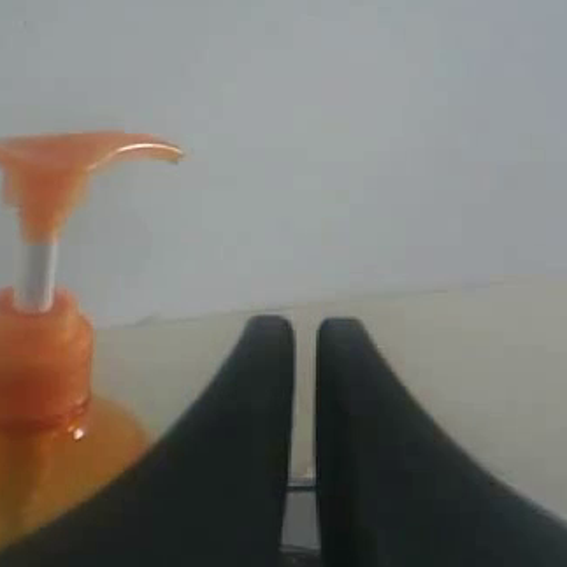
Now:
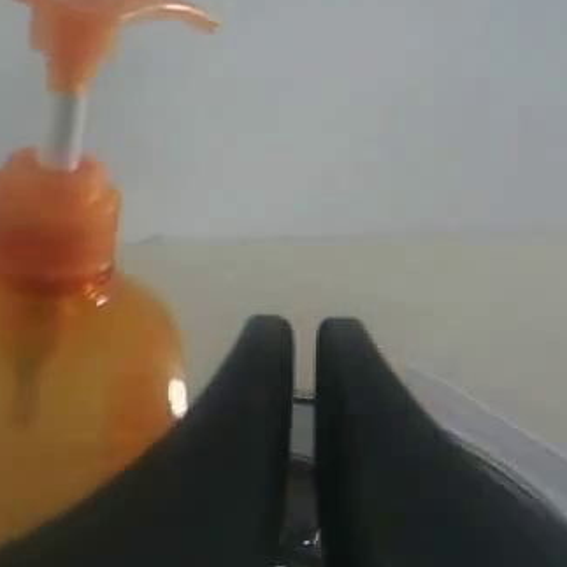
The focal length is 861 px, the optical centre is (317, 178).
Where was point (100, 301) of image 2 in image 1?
[78, 434]
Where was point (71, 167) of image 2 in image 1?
[45, 308]
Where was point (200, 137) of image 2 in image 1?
[189, 217]
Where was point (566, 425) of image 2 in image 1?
out of view
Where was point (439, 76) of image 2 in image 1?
[420, 138]
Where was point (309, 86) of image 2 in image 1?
[293, 159]
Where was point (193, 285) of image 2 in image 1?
[190, 364]
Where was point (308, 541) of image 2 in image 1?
out of view
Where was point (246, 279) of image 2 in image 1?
hidden
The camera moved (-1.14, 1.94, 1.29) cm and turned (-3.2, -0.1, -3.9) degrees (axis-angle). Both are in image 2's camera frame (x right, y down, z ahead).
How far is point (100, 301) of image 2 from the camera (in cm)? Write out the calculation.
Match in image 1: (78, 434)
Lens distortion: small
Without the rotation = (78, 434) rotated by (3.2, 0.1, 3.9) degrees = (68, 366)
Shift in y = 366 − 301 = 65 px
Pixels from centre = 366 − 178 = 188 px
Depth = (focal length × move down − pixels from centre × move ahead) ÷ shift = (861 × 1.94 − 188 × 1.29) ÷ 65 = (1670.34 − 242.52) ÷ 65 = 1427.82 ÷ 65 = 22.0 cm
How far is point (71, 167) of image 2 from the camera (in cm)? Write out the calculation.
Match in image 1: (45, 308)
Lens distortion: small
Without the rotation = (45, 308) rotated by (3.2, 0.1, 3.9) degrees = (42, 241)
Shift in y = 241 − 167 = 74 px
Pixels from centre = 241 − 178 = 63 px
Depth = (focal length × move down − pixels from centre × move ahead) ÷ shift = (861 × 1.94 − 63 × 1.29) ÷ 74 = (1670.34 − 81.27) ÷ 74 = 1589.07 ÷ 74 = 21.5 cm
